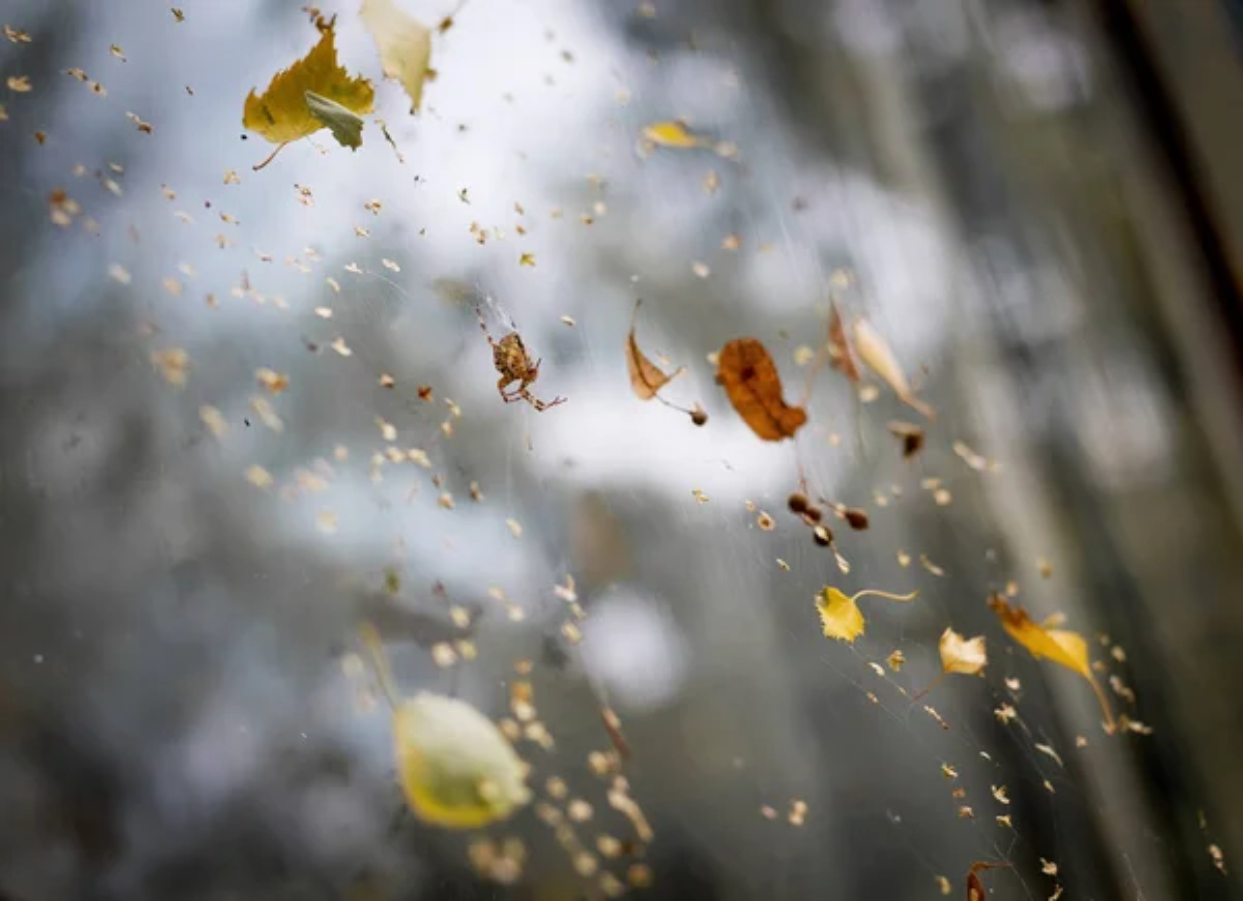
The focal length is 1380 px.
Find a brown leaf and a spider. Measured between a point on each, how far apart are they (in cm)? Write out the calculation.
Brown leaf: pixel (757, 390), depth ≈ 32.7 cm
Spider: pixel (514, 367), depth ≈ 30.4 cm
Difference in the image plane ≈ 5.6 cm
Depth difference = 32.7 - 30.4 = 2.3 cm
Straight-line distance = √(difference in the image plane² + depth difference²) = √(5.6² + 2.3²) = 6.1 cm
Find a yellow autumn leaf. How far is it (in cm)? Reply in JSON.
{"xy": [450, 754], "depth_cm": 27.1}
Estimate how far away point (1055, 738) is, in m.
0.331
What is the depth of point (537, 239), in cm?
31.9
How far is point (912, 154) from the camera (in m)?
0.399
